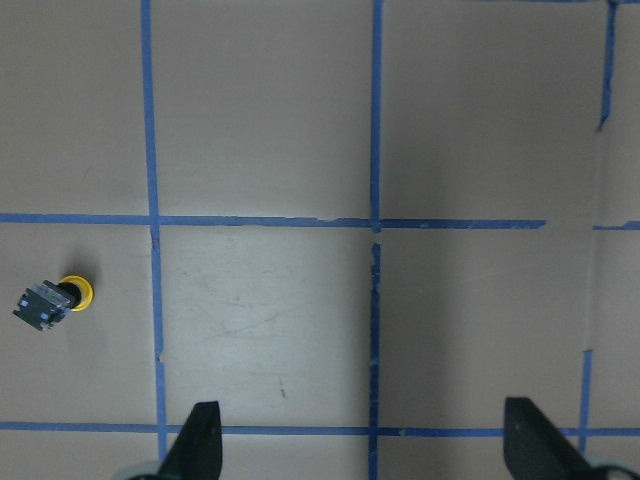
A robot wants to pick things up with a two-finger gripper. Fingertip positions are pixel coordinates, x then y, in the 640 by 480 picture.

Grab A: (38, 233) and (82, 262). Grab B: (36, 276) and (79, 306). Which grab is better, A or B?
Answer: B

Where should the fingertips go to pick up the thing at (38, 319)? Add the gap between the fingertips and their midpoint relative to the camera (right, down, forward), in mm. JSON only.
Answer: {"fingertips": [[15, 284], [87, 319]], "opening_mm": 79, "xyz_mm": [-279, 64, 471]}

